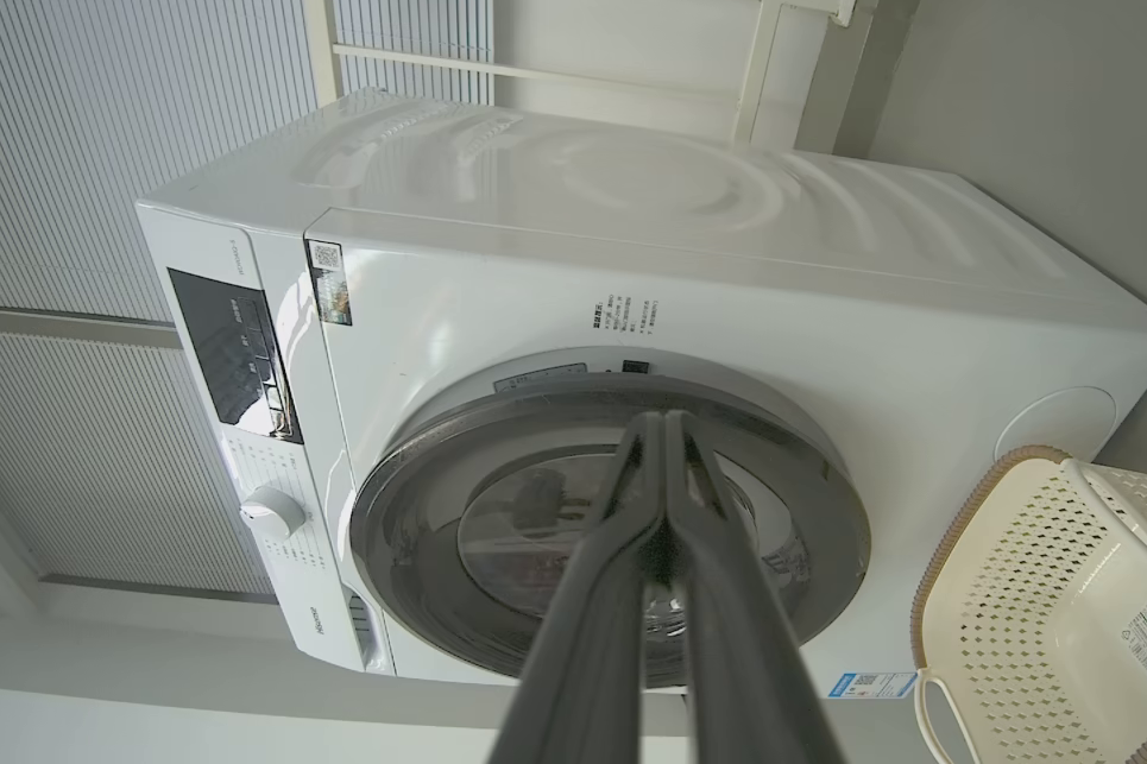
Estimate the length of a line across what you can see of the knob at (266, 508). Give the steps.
Physical size ≈ 5.4 cm
Opposite edges: (250, 493), (291, 533)
Apparent size = √((291 - 250)² + (533 - 493)²) = 57 px
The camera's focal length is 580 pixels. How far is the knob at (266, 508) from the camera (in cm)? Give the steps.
Depth = focal length × physical size / apparent size = 580 × 5.4 / 57 = 54.9 cm
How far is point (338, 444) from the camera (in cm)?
52.0
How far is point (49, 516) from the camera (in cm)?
184.3
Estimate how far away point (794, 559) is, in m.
0.57
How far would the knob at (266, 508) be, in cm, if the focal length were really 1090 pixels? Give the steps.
Depth = focal length × physical size / apparent size = 1090 × 5.4 / 57 = 103.3 cm
